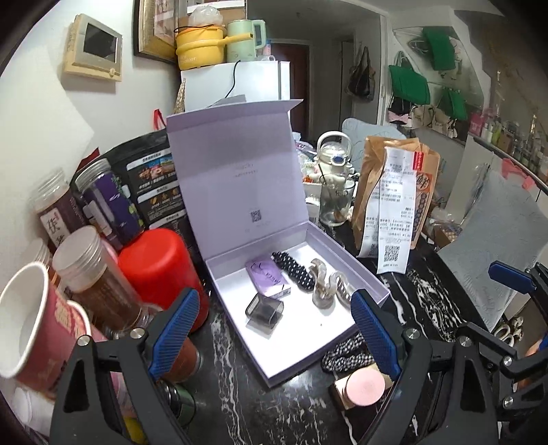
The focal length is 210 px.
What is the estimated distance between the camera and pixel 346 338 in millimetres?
273

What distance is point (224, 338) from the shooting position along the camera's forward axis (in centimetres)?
29.2

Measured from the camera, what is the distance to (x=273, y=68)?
2.491 ft

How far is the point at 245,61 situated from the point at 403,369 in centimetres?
107.9

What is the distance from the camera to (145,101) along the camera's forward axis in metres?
0.535

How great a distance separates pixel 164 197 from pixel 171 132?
0.342 feet

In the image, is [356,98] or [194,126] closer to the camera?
[194,126]

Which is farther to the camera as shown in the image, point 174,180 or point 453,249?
point 453,249

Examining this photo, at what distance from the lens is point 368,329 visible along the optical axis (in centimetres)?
8.4

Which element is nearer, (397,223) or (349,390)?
(349,390)

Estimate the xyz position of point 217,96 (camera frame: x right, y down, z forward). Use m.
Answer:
(-0.248, -0.607, 0.780)

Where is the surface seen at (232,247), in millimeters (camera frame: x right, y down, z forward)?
(-71, 27, 365)

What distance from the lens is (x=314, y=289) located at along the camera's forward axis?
0.339 metres

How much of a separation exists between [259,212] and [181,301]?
0.941 ft

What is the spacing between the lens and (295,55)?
8.950ft

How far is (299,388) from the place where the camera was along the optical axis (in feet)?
0.749

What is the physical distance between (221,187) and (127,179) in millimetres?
154

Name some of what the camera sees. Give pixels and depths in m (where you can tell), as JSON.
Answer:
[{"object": "glass", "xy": [334, 205]}, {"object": "purple card pack", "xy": [268, 277], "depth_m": 0.364}, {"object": "checked fabric hair tie", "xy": [346, 353]}, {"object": "gold case", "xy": [363, 387], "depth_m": 0.176}, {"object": "red canister", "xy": [161, 267], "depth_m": 0.215}, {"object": "open lilac gift box", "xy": [328, 345], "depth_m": 0.243}]
